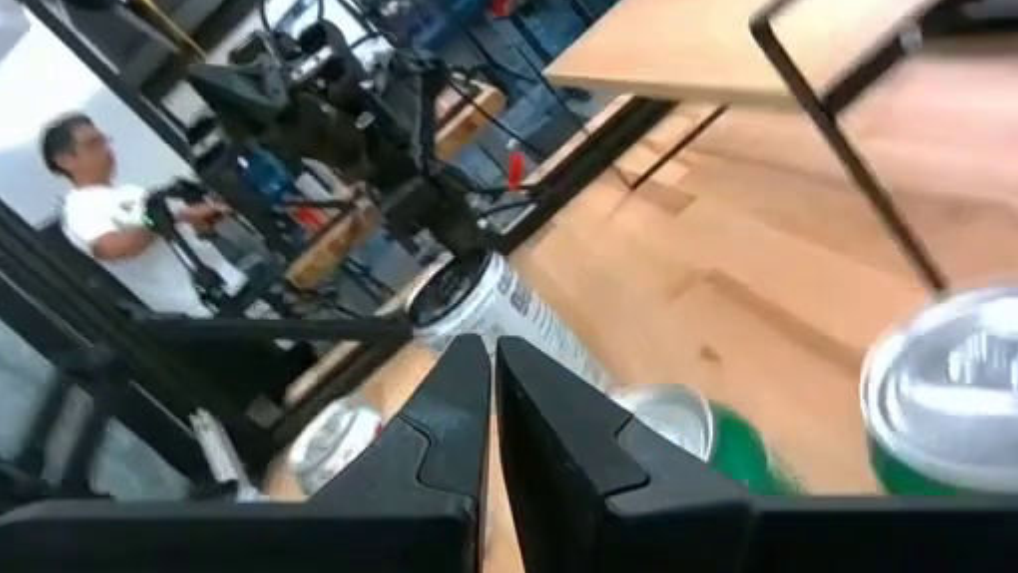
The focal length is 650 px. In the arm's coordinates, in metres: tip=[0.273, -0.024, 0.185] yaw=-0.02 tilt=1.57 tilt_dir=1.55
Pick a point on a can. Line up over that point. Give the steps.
Can: at (1001, 450)
Spot straight below the gripper: below the image
Offset right in the image: about 0.062 m
Offset up in the image: about 0.015 m
Image right, in the arm's axes = (cos(yaw), sin(yaw)) = (cos(-0.02), sin(-0.02)) = (1.000, -0.020)
Image up, in the arm's axes = (-sin(yaw), cos(yaw)) = (0.020, 1.000)
Move = offset right * image right + offset up * image up = 0.062 * (1.000, -0.020) + 0.015 * (0.020, 1.000) = (0.062, 0.014) m
Target = tip + move = (0.273, -0.024) + (0.062, 0.014) = (0.335, -0.010) m
Distance to move = sqrt(0.062^2 + 0.014^2) = 0.064 m
Lined up already (within 0.02 m)? 0.064 >= 0.02, so no
